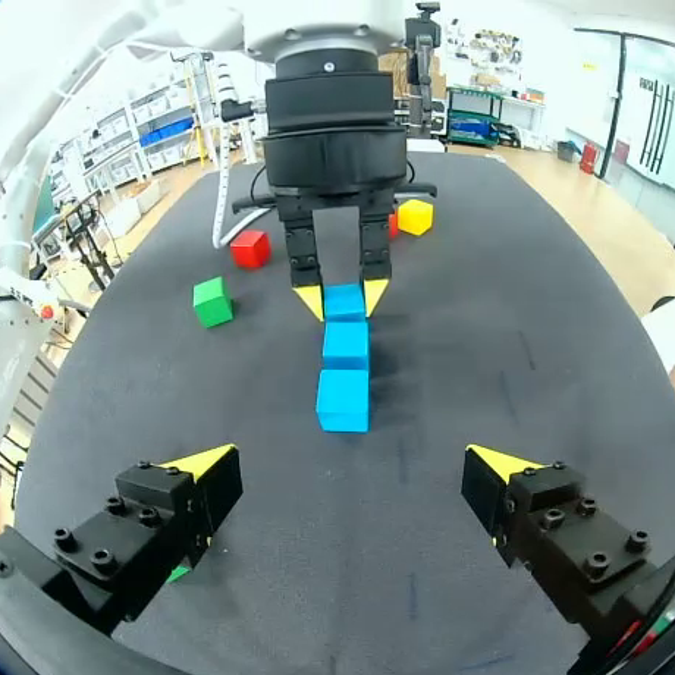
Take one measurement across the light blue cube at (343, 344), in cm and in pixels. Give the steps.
Actual size ~ 2.9 cm
Edge pixels: (325, 344), (369, 344)
Size in the image = 369 - 325 = 44 px
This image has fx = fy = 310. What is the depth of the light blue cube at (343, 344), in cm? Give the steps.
Depth = focal length * actual size / size in the image = 310 * 2.9 / 44 = 20.4 cm
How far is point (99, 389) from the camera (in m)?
0.218
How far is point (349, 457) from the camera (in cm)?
18.5
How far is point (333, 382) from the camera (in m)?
0.187
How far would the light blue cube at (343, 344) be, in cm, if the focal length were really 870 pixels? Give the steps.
Depth = focal length * actual size / size in the image = 870 * 2.9 / 44 = 57.3 cm
